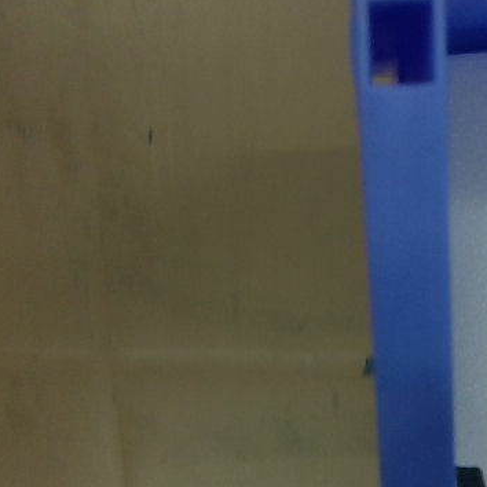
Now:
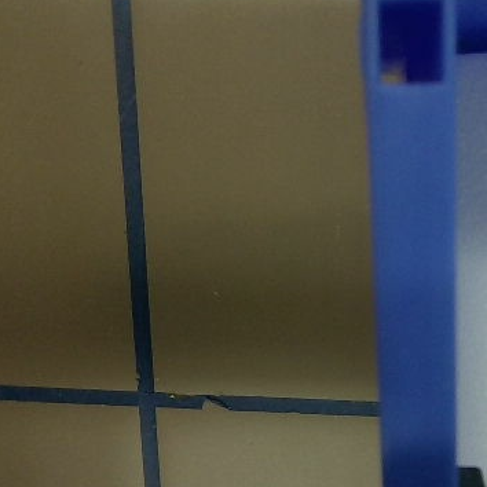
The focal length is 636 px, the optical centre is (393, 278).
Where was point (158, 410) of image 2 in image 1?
out of view
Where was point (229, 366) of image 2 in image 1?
out of view
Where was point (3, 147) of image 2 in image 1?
out of view
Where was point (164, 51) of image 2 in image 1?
out of view
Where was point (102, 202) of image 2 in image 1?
out of view
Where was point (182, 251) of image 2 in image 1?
out of view
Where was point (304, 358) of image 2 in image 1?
out of view
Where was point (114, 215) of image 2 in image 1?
out of view
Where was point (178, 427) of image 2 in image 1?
out of view
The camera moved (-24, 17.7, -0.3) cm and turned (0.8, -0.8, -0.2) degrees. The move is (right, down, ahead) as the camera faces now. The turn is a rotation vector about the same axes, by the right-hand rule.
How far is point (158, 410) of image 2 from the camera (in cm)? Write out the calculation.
Match in image 1: out of view, so can't triangulate
Depth by eye ≈ 39.3 cm
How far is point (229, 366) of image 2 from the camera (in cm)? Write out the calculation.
Match in image 1: out of view, so can't triangulate
Depth by eye ≈ 38.5 cm
